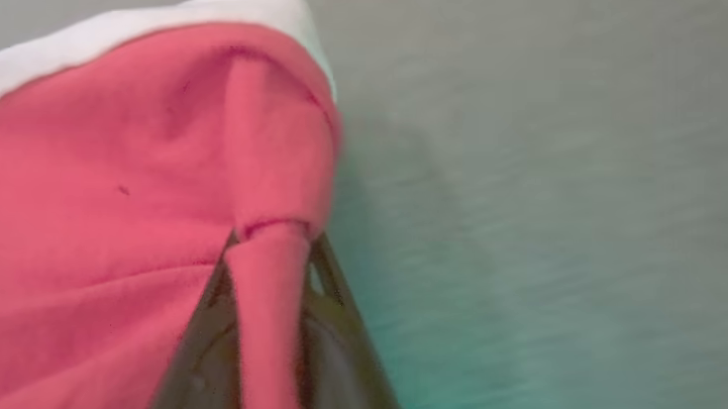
Q1. Tell me which of the spot at (725, 299) and the spot at (609, 107) sits nearer to the lens. Answer in JSON.
A1. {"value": "spot at (725, 299)"}

Q2. What distance separates the spot at (404, 167) from the camera, in cm? Answer in JSON.
A2. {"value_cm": 14.8}

Q3. Depth to the spot at (601, 229), please. Answer in cm. Answer in JSON.
A3. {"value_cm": 13.7}

Q4. What distance is the spot at (464, 122) from the camera at, in cm? Answer in JSON.
A4. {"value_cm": 15.4}

Q5. How far is the spot at (609, 107) to the spot at (601, 229), in cm? Answer in JSON.
A5. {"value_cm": 3.8}

